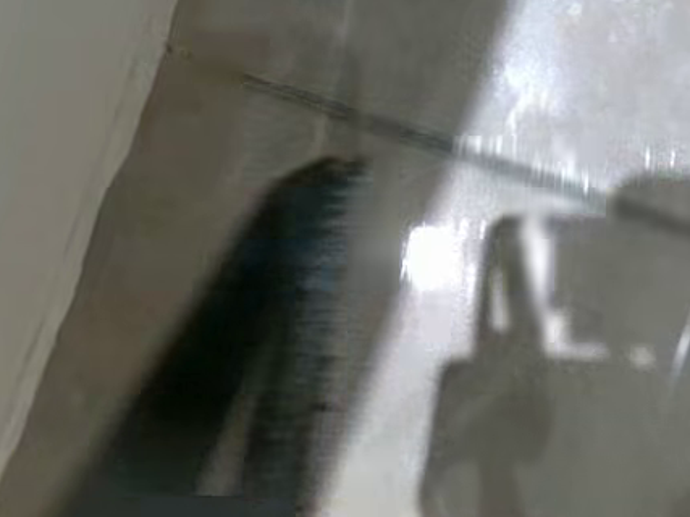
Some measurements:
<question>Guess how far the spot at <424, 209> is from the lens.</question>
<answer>0.276 metres</answer>
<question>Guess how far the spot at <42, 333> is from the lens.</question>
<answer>0.311 metres</answer>
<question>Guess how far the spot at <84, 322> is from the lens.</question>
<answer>0.307 metres</answer>
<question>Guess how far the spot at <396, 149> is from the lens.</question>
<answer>0.279 metres</answer>
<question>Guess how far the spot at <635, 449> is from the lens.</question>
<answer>0.266 metres</answer>
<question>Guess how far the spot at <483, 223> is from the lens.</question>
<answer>0.273 metres</answer>
